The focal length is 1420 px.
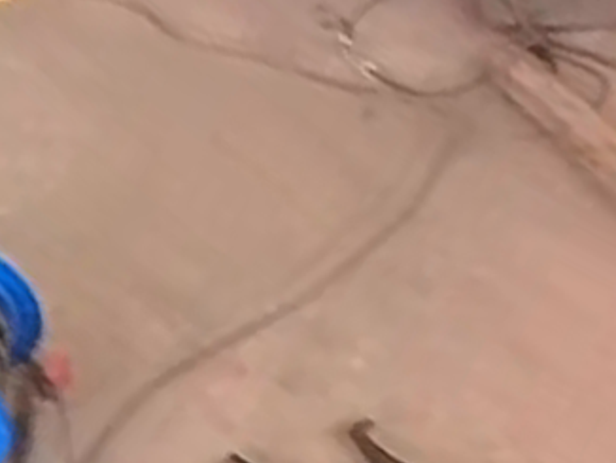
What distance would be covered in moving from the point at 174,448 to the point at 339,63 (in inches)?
41.70

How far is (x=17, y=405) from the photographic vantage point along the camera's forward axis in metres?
1.91

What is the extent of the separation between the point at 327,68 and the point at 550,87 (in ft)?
1.49

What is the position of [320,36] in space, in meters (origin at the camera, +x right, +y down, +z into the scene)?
(0.026, -0.404, 2.956)

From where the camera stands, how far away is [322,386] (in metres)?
2.11

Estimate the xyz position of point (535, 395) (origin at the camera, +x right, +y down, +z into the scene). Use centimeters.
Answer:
(33.8, 24.4, 208.4)

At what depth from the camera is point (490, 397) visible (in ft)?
6.84

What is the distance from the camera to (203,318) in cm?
223.7

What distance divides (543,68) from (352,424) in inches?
42.17

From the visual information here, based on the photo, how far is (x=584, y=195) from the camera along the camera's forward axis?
245.3cm

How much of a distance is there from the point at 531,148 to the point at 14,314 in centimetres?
108.9

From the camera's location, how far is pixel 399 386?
6.913ft

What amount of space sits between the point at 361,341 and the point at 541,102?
0.81m

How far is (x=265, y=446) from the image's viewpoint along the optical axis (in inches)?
81.78

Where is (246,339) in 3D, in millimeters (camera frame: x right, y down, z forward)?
(-96, 169, 2217)

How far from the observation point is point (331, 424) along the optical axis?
2.09m

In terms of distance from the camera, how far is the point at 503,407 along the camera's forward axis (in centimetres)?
207.3
